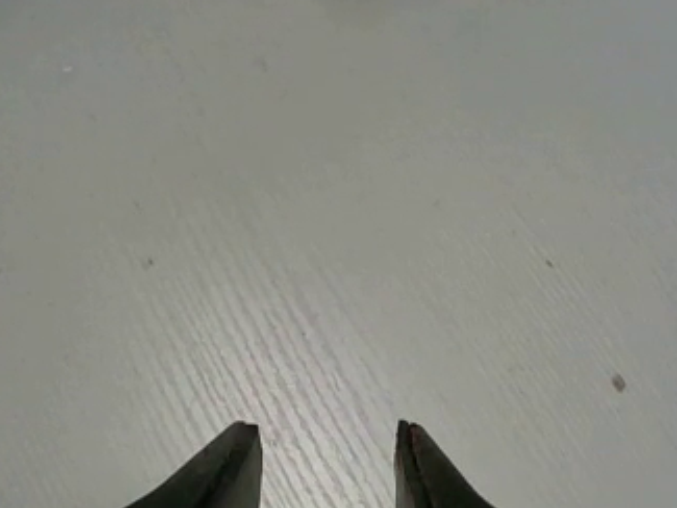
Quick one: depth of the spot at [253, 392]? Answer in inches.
11.5 inches
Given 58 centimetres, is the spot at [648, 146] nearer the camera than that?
yes
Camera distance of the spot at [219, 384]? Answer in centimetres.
29.2 centimetres
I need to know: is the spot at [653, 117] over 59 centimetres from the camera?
no
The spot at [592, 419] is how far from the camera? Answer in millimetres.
307 millimetres
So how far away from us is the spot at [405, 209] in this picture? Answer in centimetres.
33.5 centimetres
